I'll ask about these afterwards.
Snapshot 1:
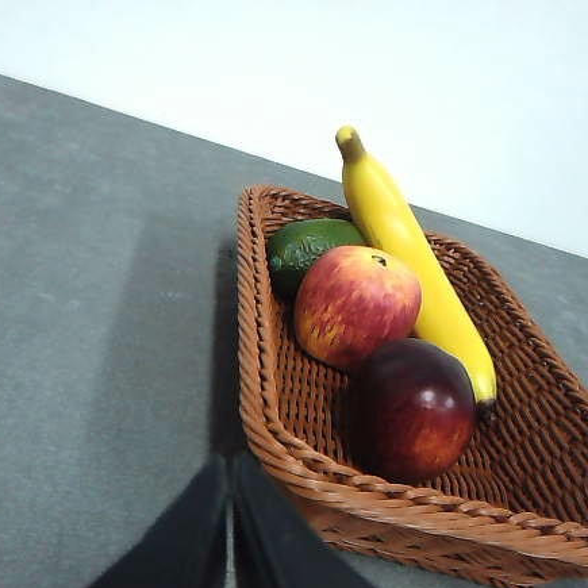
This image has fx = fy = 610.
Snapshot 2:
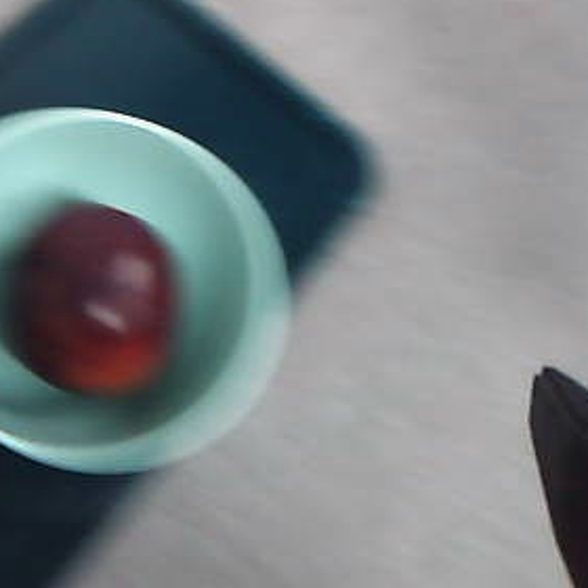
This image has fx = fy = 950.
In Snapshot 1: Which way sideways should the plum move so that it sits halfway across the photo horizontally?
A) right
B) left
B
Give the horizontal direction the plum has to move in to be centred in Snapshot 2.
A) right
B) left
A
